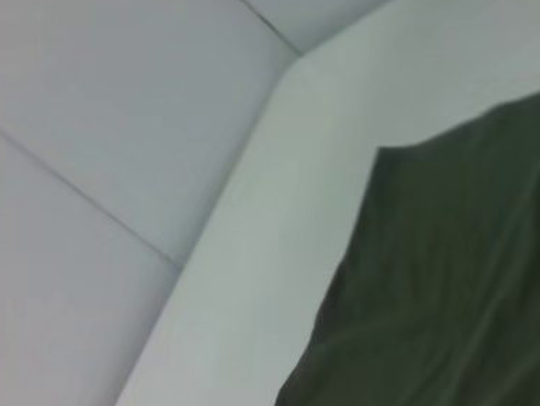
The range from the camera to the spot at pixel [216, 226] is 102.1 centimetres.
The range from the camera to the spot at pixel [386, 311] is 62.9 centimetres.
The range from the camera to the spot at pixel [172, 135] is 104.7 centimetres.
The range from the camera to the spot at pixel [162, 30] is 106.2 centimetres.
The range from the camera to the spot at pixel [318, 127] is 96.7 centimetres.
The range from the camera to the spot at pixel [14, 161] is 92.7 centimetres.
